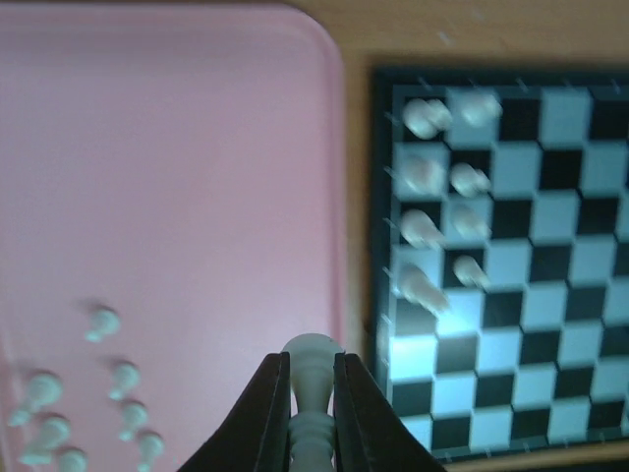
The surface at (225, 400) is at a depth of 26.5 cm.
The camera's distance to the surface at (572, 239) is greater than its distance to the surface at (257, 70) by 3.4 cm.
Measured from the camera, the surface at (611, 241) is 26.4 cm away.
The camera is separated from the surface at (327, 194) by 24.6 cm.
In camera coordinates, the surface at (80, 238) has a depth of 23.1 cm.
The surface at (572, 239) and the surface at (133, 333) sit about 30.0 cm from each other.
